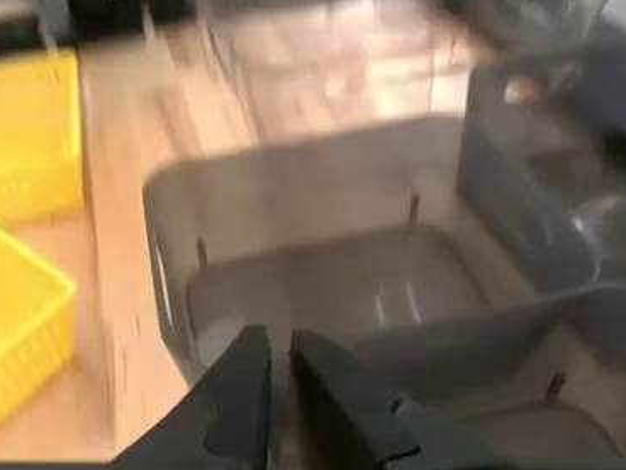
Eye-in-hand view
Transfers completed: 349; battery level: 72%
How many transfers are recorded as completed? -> The record shows 349 completed transfers.
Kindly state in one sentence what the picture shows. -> The picture shows a dark gripper positioned over grey bins, with yellow baskets to the left on a wood-toned surface.
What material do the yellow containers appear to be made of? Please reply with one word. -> Plastic
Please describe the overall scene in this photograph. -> The slightly blurred view looks down past dark gripper fingers at several grey containers, the central one of which appears empty. Bright yellow containers stand at the left on a surface with a wood-like appearance. Further transparent or pale items are indistinct in the background.
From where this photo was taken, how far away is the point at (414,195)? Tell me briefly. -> That's 372 millimetres.
